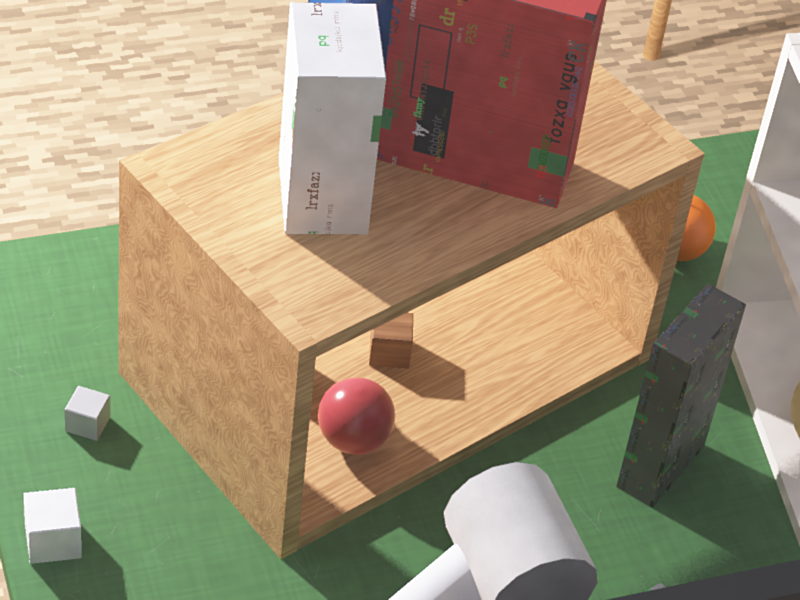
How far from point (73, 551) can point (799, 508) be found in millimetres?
627

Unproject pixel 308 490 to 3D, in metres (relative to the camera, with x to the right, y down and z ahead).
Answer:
(-0.078, 0.163, 1.884)

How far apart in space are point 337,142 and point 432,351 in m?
0.371

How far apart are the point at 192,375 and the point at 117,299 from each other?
0.730ft

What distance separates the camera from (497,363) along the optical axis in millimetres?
2008

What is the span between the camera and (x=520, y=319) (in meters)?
2.050

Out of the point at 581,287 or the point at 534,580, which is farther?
the point at 581,287

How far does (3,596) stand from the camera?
2.840 metres

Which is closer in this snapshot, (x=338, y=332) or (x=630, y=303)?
(x=338, y=332)

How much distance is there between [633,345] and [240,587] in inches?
17.78

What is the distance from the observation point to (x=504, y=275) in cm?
208.8

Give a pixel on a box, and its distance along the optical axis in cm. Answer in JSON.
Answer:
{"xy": [680, 394], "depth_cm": 182.3}

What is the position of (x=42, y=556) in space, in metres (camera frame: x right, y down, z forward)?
(-0.295, 0.211, 1.819)

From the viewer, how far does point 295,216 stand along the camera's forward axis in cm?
174.1

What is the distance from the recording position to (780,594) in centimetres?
115.4

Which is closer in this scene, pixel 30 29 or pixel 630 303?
pixel 630 303

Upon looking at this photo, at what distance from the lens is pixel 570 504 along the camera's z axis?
1.923m

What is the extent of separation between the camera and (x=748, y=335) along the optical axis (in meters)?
2.068
